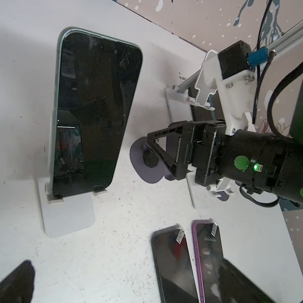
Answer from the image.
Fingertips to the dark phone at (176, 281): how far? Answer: About 0.263 meters
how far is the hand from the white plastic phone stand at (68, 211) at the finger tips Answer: About 0.170 meters
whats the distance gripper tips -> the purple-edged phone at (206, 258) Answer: About 0.323 meters
